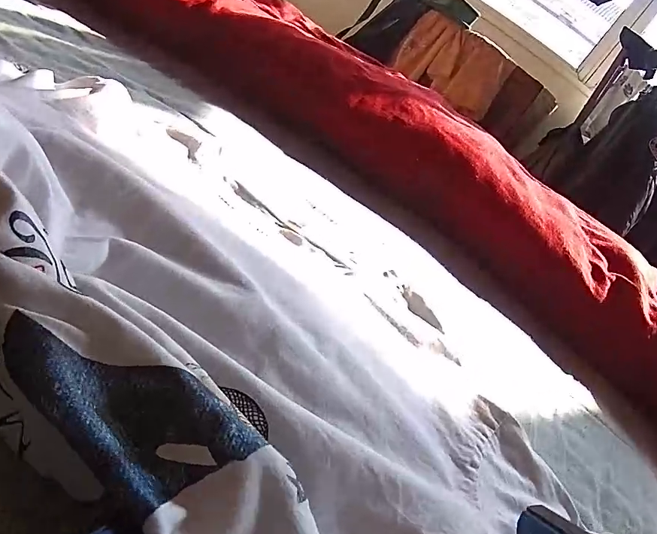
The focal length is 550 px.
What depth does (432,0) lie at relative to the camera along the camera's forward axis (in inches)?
67.65

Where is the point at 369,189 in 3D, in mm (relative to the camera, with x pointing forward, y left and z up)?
(688, -50, 96)

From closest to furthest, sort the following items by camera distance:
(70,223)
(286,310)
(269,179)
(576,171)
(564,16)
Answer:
(70,223), (286,310), (269,179), (576,171), (564,16)

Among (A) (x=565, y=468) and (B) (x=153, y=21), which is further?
(B) (x=153, y=21)

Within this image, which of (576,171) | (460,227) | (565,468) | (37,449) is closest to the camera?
(37,449)

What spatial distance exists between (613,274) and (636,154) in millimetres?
843

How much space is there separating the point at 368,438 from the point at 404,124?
1.718ft

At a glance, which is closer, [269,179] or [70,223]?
[70,223]

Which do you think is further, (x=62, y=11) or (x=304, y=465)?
(x=62, y=11)

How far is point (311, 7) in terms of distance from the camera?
8.019 ft

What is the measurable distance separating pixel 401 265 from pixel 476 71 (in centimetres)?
140.6

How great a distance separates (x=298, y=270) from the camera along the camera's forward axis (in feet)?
1.21

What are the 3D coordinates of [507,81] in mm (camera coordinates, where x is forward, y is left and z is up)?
(1730, -578, 633)

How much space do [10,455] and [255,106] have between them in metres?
0.65

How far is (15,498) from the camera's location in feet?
0.47

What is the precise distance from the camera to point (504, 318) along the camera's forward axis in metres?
0.60

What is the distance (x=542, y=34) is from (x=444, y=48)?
820mm

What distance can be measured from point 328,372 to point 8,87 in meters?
0.31

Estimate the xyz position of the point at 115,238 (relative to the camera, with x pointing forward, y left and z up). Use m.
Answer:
(0.280, 0.111, 0.018)

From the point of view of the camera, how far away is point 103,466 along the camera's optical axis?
0.12m

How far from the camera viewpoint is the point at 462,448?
0.31 meters

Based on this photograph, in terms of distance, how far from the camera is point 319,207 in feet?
1.75

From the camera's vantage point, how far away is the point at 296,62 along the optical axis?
73.4 centimetres
